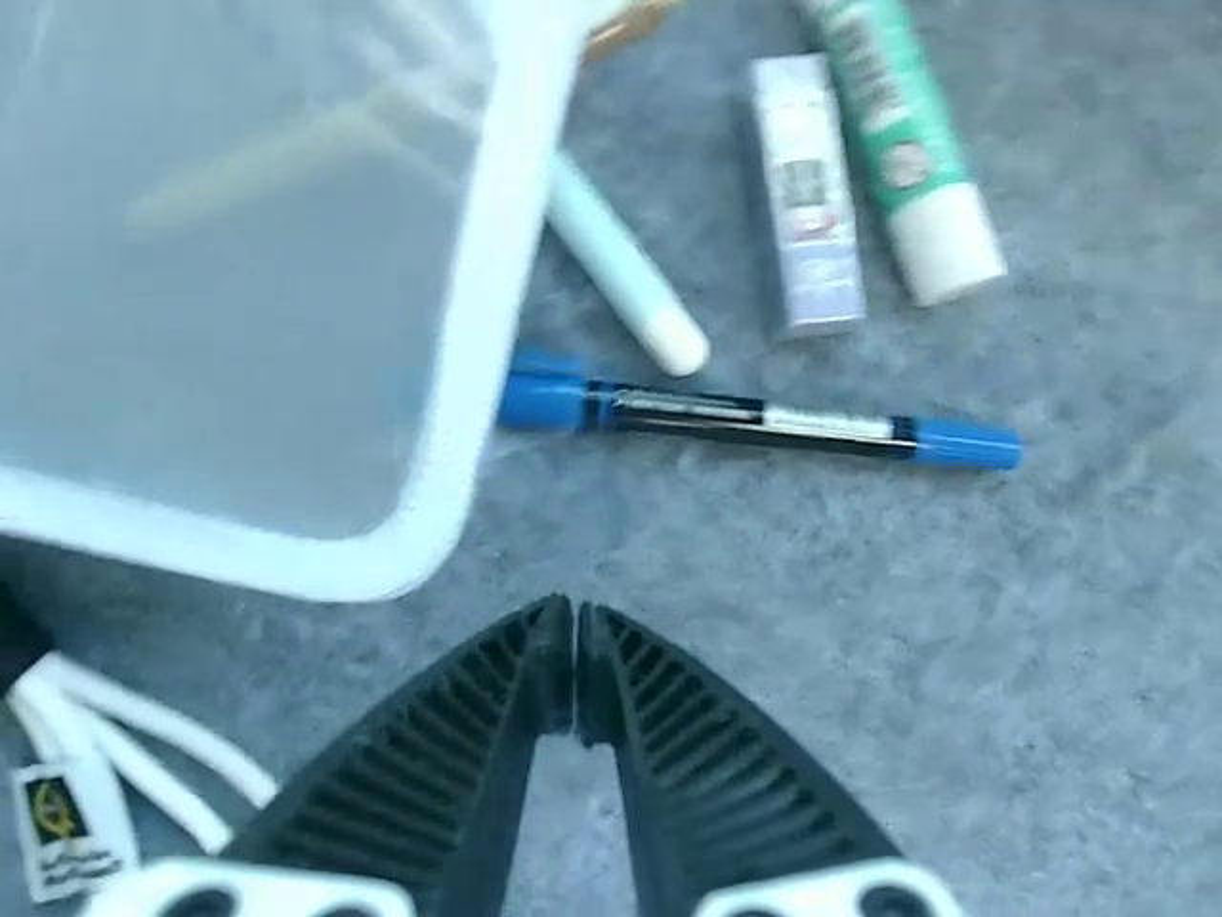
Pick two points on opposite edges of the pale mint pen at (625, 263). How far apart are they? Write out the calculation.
Physical size ≈ 1.3 cm
Edge pixels: (597, 285), (642, 250)
Size in the image = sqrt((642 - 597)^2 + (285 - 250)^2) = 57 px
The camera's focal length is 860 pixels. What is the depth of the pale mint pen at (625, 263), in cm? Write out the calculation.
Distance = focal length * physical size / size in the image = 860 * 1.3 / 57 = 19.6 cm
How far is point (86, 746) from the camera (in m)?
0.18
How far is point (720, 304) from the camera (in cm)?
20.0
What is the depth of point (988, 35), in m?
0.21
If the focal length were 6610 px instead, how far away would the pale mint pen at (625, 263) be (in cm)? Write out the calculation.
Distance = focal length * physical size / size in the image = 6610 * 1.3 / 57 = 150.8 cm
